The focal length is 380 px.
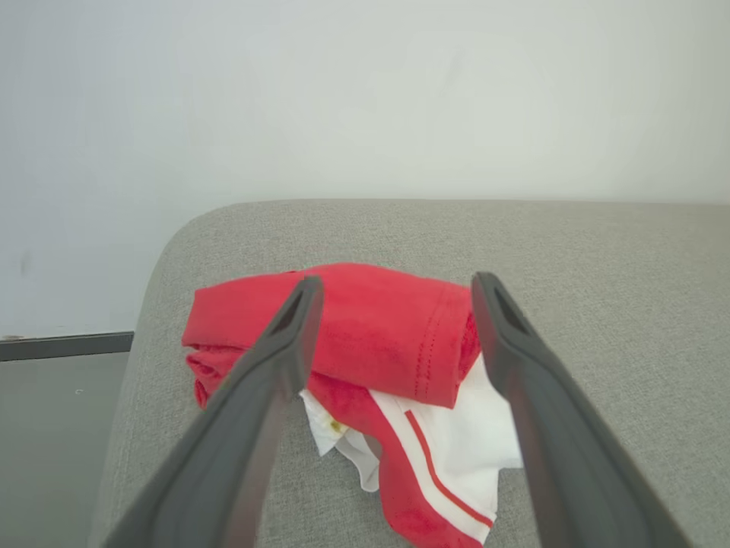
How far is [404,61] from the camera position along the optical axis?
36.6cm

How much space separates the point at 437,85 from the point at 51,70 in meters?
0.364

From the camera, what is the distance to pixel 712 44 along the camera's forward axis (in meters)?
0.370

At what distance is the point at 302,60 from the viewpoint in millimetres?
357

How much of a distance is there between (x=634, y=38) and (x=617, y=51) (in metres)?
0.018

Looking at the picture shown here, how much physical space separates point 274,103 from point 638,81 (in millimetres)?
395

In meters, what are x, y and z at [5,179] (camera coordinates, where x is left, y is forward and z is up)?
(0.395, 0.414, 0.104)

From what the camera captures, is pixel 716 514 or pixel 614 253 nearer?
pixel 716 514

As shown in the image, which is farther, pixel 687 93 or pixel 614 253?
pixel 687 93

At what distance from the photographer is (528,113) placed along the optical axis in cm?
41.8

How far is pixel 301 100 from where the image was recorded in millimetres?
385

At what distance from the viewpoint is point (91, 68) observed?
1.121ft

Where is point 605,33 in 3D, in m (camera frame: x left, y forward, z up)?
(-0.240, 0.357, 0.239)

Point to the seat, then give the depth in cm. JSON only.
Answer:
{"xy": [652, 304], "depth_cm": 26.3}

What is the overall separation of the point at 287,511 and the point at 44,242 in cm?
51.9

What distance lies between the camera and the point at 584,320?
0.793 ft

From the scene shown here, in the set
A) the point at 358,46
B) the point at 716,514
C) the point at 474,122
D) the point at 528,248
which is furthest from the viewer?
the point at 474,122

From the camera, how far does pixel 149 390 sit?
208 mm
